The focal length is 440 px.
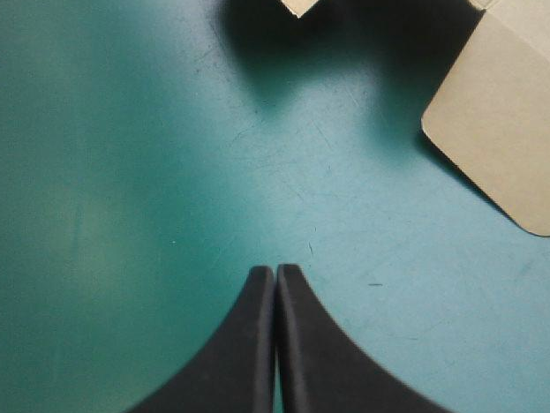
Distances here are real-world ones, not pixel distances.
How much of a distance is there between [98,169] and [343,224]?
0.725ft

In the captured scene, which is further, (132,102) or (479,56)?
(132,102)

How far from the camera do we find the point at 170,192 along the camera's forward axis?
36.8cm

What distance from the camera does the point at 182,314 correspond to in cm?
32.2

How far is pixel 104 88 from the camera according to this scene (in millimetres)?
430

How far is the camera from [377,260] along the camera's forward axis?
1.051 feet

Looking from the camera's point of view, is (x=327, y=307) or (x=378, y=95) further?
(x=378, y=95)

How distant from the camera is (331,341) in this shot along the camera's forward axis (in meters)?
0.080

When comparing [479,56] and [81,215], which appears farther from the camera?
[81,215]

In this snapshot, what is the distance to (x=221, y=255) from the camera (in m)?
0.338

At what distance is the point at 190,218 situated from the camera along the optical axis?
0.355m

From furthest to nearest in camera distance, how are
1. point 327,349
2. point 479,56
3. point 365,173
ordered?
point 365,173 → point 479,56 → point 327,349

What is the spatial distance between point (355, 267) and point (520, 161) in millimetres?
134

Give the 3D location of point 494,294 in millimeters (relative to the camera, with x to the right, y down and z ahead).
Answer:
(148, 59, 301)

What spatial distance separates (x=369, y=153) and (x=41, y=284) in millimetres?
281

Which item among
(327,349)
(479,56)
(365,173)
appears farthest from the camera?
(365,173)

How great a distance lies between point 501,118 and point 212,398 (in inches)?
11.66

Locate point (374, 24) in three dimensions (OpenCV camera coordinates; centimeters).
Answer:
(9.7, -17.9, 42.1)

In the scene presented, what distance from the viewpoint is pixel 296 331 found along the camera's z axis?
8.5cm

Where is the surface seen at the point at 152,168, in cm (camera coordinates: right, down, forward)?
(-10.7, -3.4, 38.1)

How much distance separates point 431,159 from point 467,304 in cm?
11.5

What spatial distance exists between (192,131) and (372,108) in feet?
0.530

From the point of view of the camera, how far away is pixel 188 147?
38.6 cm
